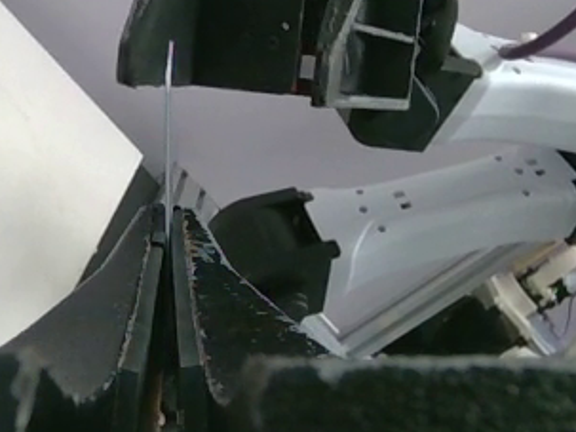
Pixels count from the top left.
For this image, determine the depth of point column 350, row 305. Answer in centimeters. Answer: approx. 90.1 cm
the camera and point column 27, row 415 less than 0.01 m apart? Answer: no
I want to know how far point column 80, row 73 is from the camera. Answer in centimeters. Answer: approx. 78.2 cm
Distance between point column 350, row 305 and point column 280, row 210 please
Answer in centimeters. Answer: approx. 40.3 cm
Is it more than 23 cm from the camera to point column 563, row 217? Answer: yes
